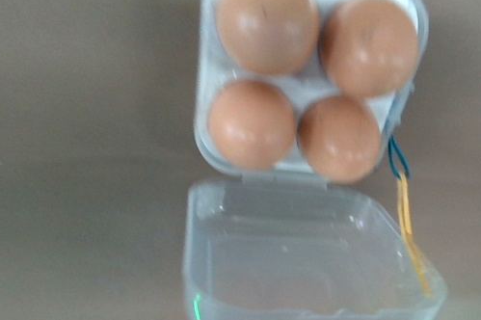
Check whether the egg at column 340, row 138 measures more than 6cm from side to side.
nope
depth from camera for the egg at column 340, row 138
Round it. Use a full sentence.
From the viewpoint of this photo, the egg at column 340, row 138 is 18cm away.
